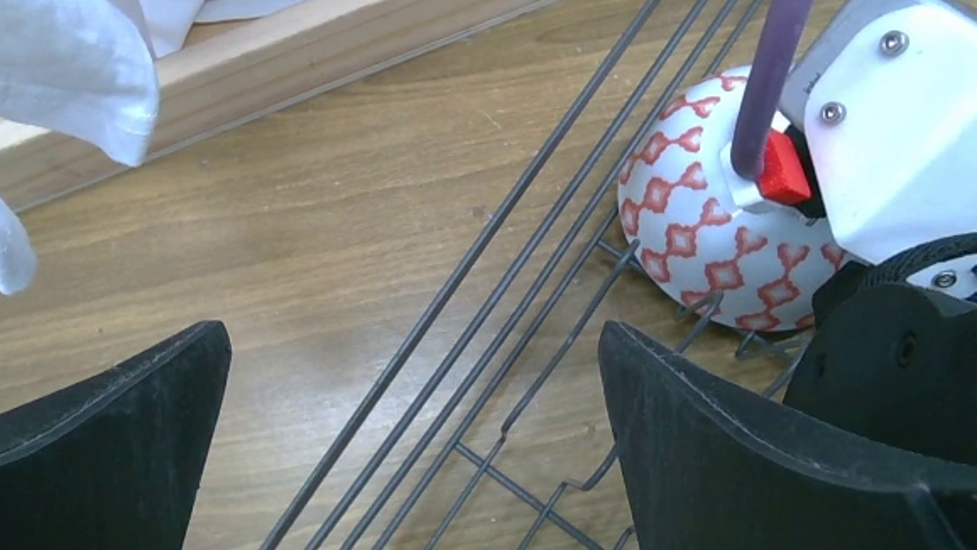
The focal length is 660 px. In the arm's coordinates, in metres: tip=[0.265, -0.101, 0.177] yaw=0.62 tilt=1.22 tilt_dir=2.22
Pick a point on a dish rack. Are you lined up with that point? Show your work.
Dish rack: at (487, 459)
Going straight down, the gripper lands at: (458, 415)
Offset right in the image ≈ 0.013 m
Offset up in the image ≈ -0.020 m
Image right, in the arm's axes = (cos(yaw), sin(yaw)) = (cos(0.62), sin(0.62)) = (0.814, 0.581)
Image up, in the arm's axes = (-sin(yaw), cos(yaw)) = (-0.581, 0.814)
Move = offset right * image right + offset up * image up = 0.013 * (0.814, 0.581) + (-0.020) * (-0.581, 0.814) = (0.022, -0.009) m
Goal = tip + move = (0.265, -0.101) + (0.022, -0.009) = (0.287, -0.110) m
Length of the move = sqrt(0.022^2 + (-0.009)^2) = 0.024 m
Lined up (within 0.02 m)? 0.024 >= 0.02, so no
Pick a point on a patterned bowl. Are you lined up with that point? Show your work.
Patterned bowl: at (704, 246)
Going straight down, the gripper lands at: (458, 415)
Offset right in the image ≈ 0.097 m
Offset up in the image ≈ 0.053 m
Image right, in the arm's axes = (cos(yaw), sin(yaw)) = (cos(0.62), sin(0.62)) = (0.814, 0.581)
Image up, in the arm's axes = (-sin(yaw), cos(yaw)) = (-0.581, 0.814)
Move = offset right * image right + offset up * image up = 0.097 * (0.814, 0.581) + 0.053 * (-0.581, 0.814) = (0.048, 0.099) m
Goal = tip + move = (0.265, -0.101) + (0.048, 0.099) = (0.313, -0.002) m
Length of the move = sqrt(0.048^2 + 0.099^2) = 0.110 m
Lined up (within 0.02 m)? 0.110 >= 0.02, so no
